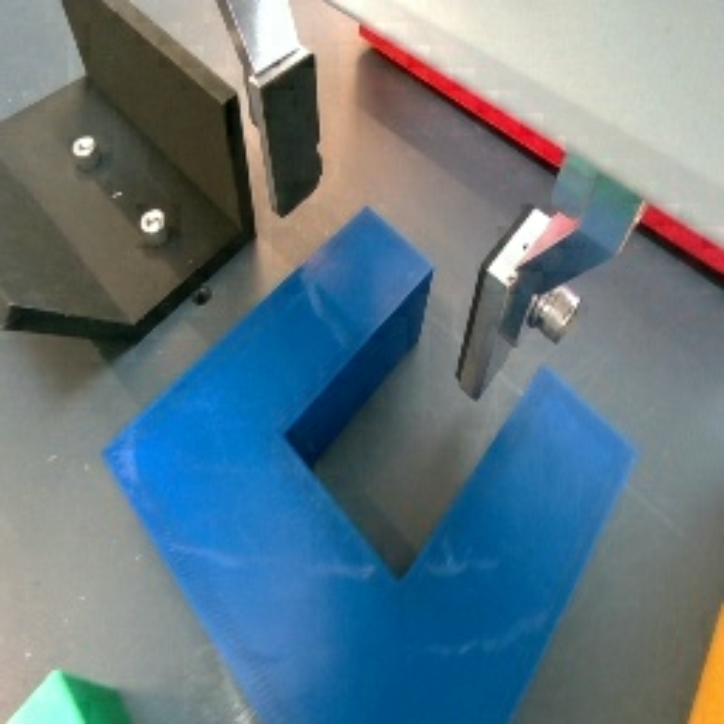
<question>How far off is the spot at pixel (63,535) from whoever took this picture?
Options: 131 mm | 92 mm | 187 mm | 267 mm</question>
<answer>131 mm</answer>
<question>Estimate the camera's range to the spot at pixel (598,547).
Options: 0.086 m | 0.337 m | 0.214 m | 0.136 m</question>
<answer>0.136 m</answer>
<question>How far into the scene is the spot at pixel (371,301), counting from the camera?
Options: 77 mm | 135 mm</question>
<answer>135 mm</answer>
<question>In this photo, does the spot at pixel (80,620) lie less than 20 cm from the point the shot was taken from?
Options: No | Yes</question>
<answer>Yes</answer>
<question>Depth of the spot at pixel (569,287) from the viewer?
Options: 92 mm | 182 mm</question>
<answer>182 mm</answer>
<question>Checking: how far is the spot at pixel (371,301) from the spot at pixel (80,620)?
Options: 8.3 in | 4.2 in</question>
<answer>4.2 in</answer>
